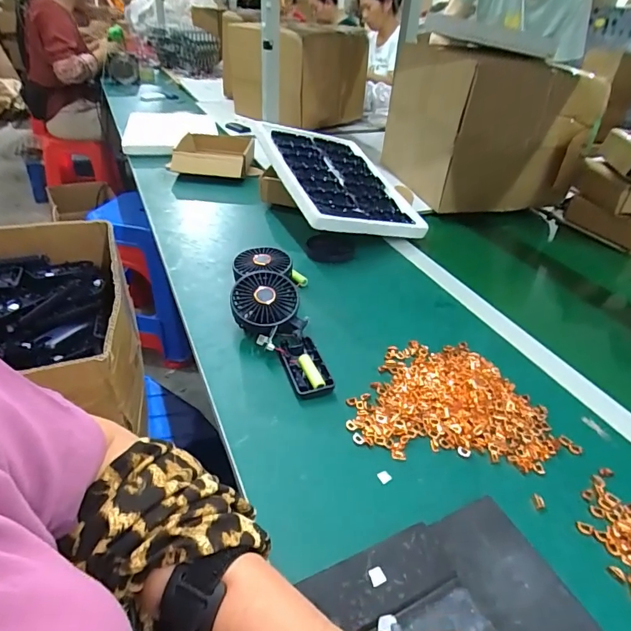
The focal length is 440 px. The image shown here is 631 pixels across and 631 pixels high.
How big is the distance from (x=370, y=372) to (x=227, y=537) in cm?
29.6

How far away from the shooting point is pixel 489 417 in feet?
1.55

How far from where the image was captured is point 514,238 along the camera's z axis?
0.97 meters

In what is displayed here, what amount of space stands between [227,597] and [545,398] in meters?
0.41

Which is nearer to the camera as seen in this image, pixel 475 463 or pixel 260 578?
pixel 260 578

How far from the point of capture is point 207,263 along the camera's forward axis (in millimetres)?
712

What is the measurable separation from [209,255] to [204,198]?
0.850 ft

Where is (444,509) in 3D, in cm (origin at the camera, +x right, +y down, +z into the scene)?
(11.5, 17.3, 38.9)

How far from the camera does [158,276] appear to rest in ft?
4.09

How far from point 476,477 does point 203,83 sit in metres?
1.92

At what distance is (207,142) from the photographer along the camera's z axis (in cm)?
107.1

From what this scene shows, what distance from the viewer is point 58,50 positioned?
5.253 feet

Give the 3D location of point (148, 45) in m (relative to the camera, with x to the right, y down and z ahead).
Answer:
(-0.823, -1.329, 2.151)

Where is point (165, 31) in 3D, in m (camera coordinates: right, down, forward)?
(-0.648, -1.228, 1.887)

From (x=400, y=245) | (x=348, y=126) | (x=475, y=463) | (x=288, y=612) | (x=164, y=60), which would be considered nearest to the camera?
(x=288, y=612)

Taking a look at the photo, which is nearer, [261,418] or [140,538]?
[140,538]

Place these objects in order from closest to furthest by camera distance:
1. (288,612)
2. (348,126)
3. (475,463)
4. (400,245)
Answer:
(288,612) → (475,463) → (400,245) → (348,126)

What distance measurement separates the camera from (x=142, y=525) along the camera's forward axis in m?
0.26

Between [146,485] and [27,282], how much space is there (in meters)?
0.48

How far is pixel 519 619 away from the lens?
31.6 centimetres

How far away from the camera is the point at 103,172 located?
79.73 inches

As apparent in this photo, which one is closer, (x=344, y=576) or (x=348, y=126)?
(x=344, y=576)

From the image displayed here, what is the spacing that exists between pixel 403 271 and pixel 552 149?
424 millimetres
